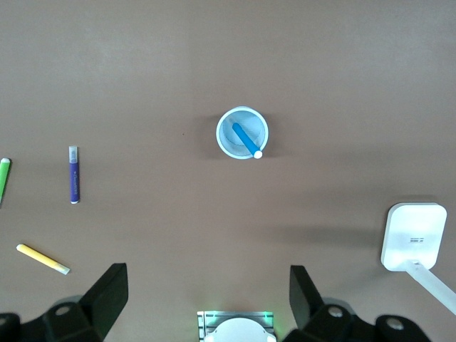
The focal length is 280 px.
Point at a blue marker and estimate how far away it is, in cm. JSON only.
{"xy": [73, 149], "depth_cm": 58.4}
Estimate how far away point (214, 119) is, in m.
0.561
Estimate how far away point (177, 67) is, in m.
0.533
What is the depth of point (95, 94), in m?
0.554
